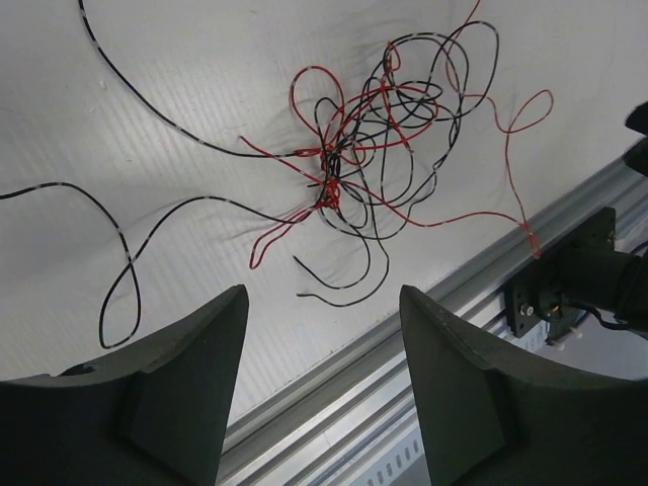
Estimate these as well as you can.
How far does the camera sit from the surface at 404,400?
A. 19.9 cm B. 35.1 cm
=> B
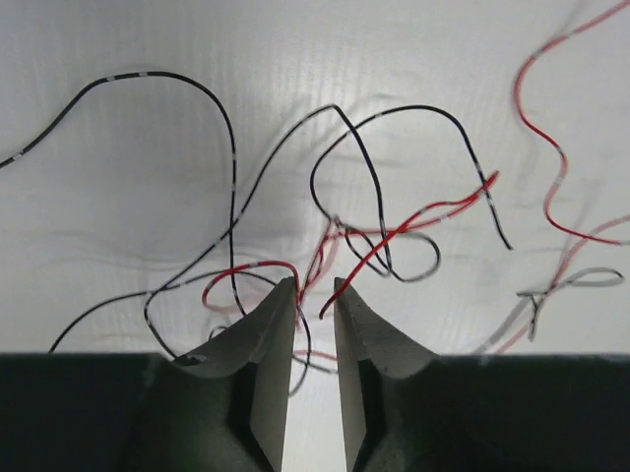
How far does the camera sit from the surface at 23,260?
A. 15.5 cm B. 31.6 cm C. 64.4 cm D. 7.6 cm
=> A
